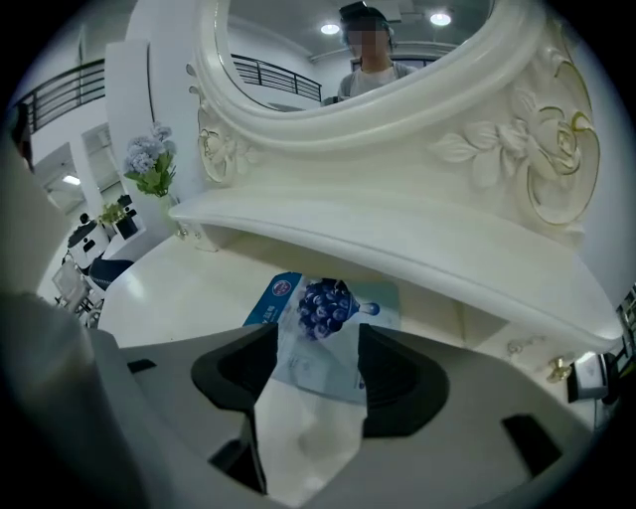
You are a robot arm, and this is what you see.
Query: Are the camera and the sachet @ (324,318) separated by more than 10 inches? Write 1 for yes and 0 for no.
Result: 0
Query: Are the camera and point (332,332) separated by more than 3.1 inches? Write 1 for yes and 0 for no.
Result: 1
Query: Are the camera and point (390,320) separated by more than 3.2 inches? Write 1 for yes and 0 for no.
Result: 1
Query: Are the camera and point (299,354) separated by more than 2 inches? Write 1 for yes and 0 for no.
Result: 1
